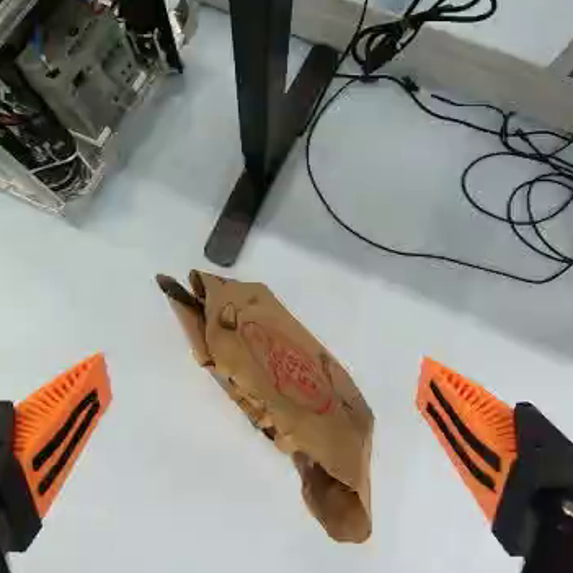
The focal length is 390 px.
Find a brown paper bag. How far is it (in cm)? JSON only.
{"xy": [289, 390], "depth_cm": 53.1}
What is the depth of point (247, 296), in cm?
64.8
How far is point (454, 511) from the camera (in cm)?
71.1
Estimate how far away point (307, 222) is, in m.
0.847
